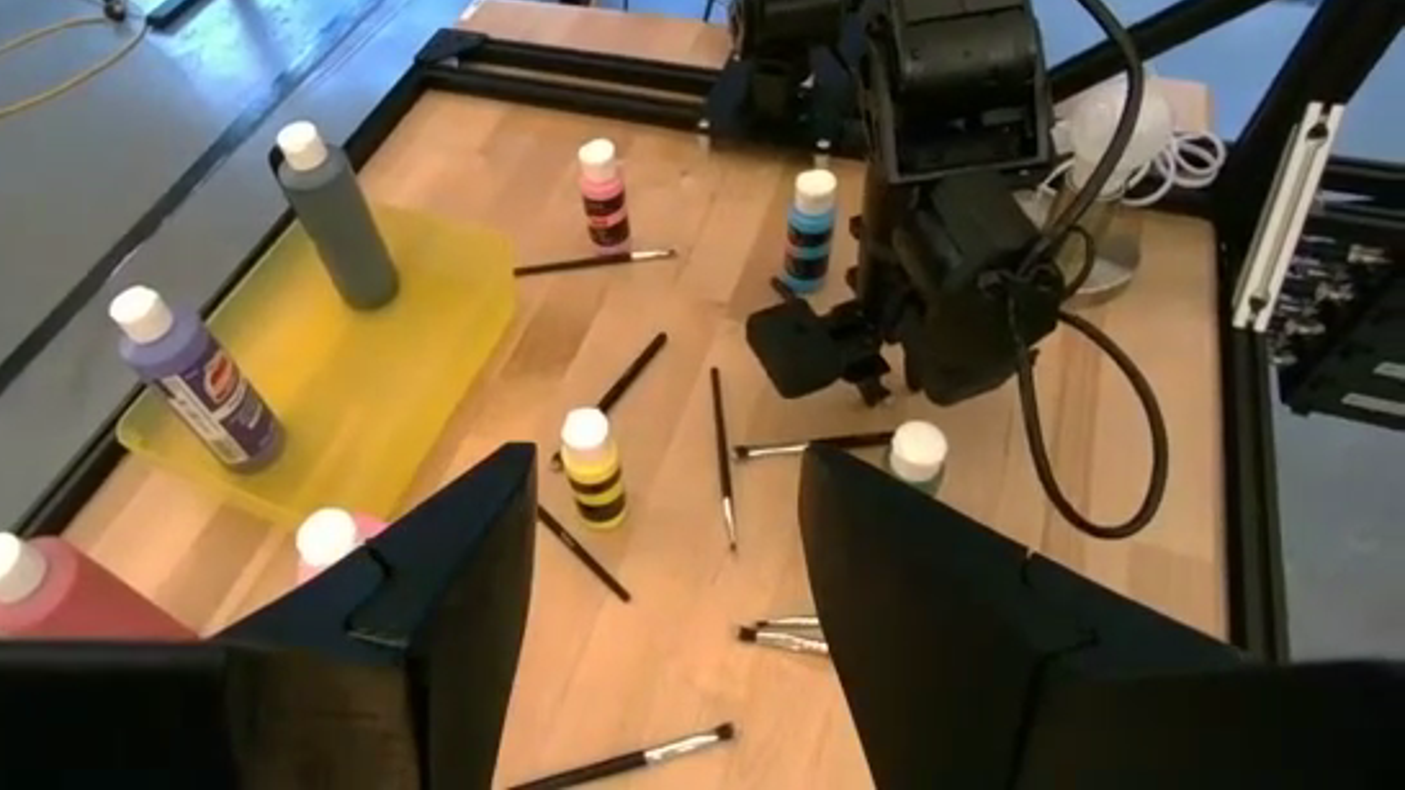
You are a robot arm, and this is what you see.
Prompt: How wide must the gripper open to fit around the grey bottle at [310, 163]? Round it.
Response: about 5 centimeters

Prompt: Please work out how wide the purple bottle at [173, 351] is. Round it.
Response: about 4 centimeters

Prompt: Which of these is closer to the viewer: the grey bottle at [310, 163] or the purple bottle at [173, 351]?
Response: the purple bottle

